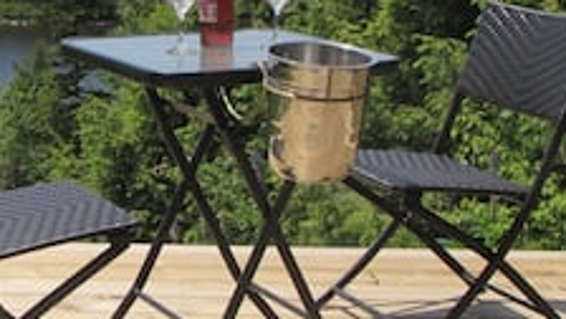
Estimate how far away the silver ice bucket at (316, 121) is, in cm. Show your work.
Opposite edges: (316, 40), (316, 183)
True size: about 25.5 cm
Size in pixels = 183 - 40 = 143 px
Focal length: about 1140 px
Depth = focal length * true size / size in pixels = 1140 * 25.5 / 143 = 203.3 cm
